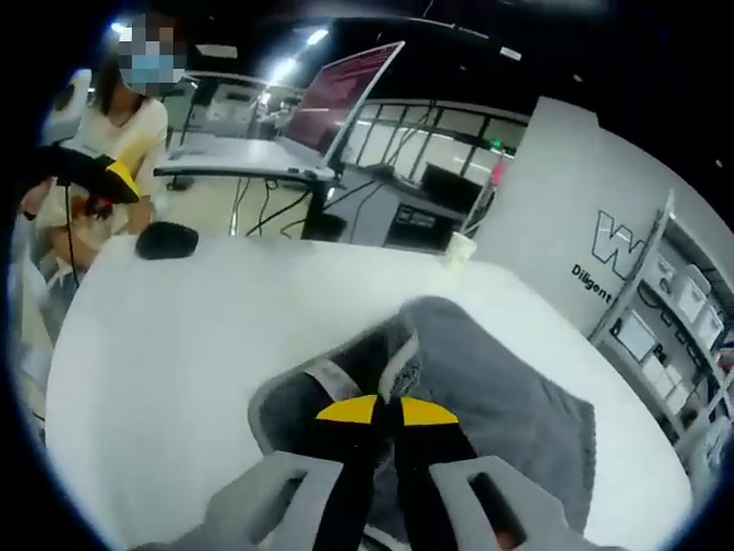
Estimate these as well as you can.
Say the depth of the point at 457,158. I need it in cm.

Maybe 328.5 cm.

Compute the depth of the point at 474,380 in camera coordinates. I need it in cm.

About 25.3 cm.

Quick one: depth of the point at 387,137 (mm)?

The camera is 4326 mm from the point at 387,137.

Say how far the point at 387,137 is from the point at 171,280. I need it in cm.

513.9 cm or so.

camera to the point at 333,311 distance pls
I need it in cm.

Depth: 28.4 cm.

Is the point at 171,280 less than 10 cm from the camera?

No.

